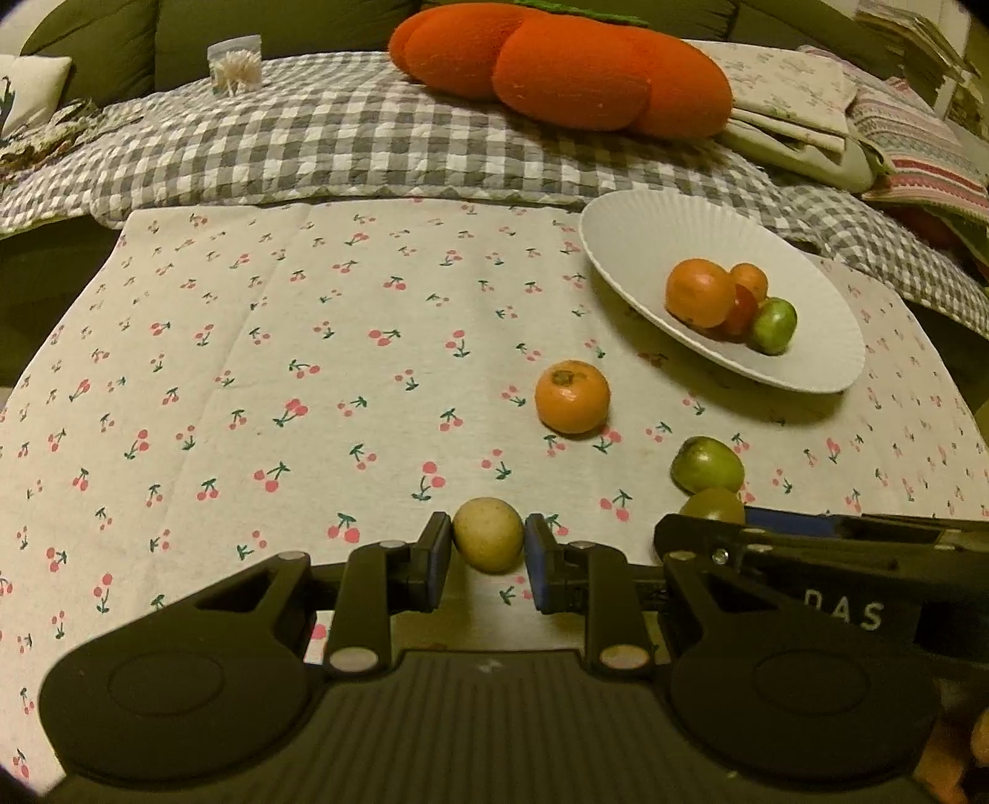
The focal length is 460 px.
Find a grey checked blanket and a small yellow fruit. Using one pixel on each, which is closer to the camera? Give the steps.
Grey checked blanket: at (346, 144), depth: about 31.8 cm
Small yellow fruit: at (488, 534), depth: about 15.1 cm
Depths: 15.1 < 31.8
Closer: small yellow fruit
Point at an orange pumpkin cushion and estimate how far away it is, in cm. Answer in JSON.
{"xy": [562, 66], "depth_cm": 28.0}
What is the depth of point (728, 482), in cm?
18.6
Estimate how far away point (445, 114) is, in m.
0.337
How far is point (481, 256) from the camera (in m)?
0.295
